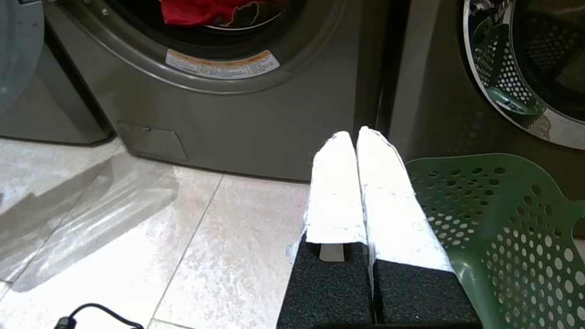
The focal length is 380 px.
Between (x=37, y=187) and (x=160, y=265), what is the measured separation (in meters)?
0.449

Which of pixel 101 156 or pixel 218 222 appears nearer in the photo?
pixel 218 222

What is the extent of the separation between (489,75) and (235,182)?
661 mm

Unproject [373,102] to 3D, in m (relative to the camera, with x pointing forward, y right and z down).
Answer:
(0.743, 0.160, -0.125)

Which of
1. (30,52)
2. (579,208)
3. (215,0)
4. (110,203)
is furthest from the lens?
(110,203)

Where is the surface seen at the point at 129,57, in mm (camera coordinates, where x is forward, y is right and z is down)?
(788, -333, -220)

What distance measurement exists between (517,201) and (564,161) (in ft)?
0.383

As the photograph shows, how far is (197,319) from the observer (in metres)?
0.785

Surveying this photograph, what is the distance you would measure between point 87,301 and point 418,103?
791 mm

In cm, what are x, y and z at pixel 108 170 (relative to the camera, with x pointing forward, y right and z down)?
(106.3, -50.3, 1.4)

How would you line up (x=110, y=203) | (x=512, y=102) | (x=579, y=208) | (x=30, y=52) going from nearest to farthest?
(x=579, y=208), (x=512, y=102), (x=30, y=52), (x=110, y=203)

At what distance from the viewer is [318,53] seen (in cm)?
65.5

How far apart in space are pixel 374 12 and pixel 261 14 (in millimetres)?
298

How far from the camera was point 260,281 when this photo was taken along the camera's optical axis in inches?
32.43

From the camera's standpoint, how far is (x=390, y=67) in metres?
0.689

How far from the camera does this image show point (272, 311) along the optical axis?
0.776 m

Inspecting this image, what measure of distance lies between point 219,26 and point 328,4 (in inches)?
11.91

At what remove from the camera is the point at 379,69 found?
0.688 metres

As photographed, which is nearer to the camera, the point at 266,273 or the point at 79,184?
the point at 266,273

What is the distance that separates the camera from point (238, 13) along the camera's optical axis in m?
0.822

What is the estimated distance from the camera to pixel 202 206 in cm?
96.1

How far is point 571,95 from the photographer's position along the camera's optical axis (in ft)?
1.791

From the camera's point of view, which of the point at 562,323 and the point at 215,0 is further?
the point at 215,0
